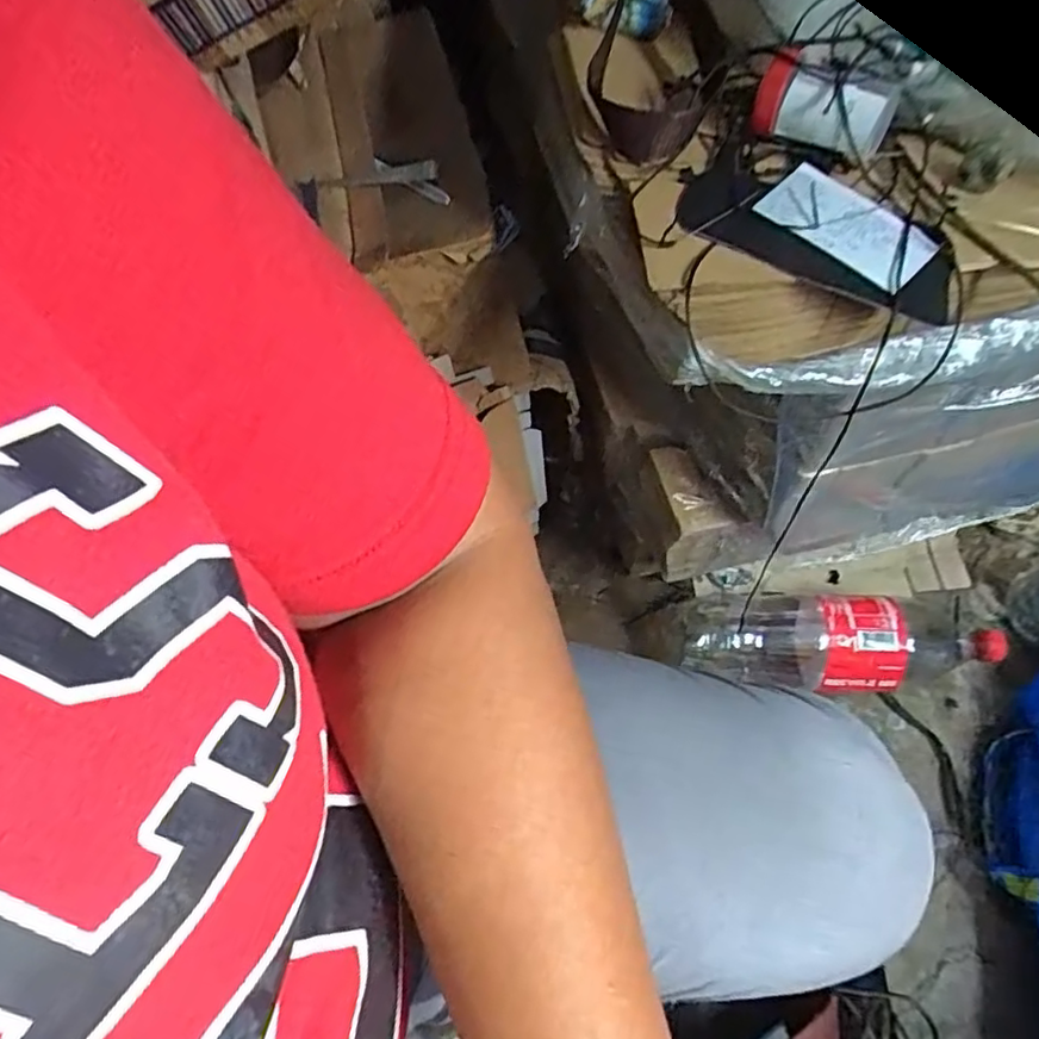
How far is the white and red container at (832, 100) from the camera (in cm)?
40.2
